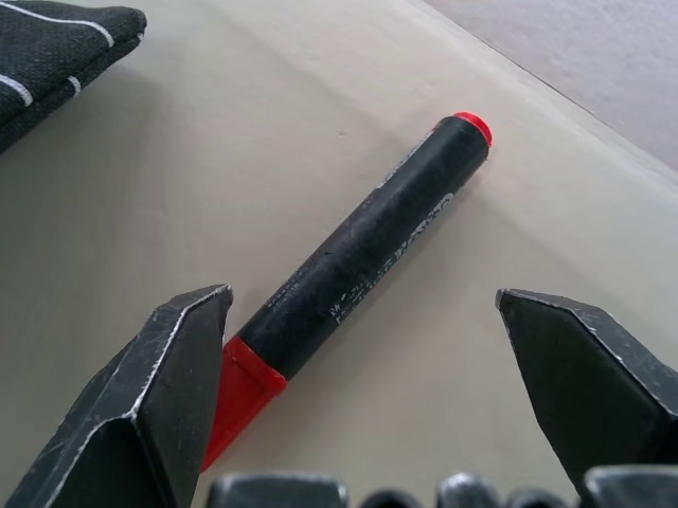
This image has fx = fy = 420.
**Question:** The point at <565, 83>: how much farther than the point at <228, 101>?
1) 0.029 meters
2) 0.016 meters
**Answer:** 1

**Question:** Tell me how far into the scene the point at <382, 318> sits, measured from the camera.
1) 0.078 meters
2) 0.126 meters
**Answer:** 2

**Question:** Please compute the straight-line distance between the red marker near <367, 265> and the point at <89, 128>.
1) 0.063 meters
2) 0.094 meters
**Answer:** 2

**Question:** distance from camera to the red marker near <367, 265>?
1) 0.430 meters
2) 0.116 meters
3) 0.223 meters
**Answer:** 2

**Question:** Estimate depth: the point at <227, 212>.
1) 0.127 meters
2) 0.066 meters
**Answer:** 1

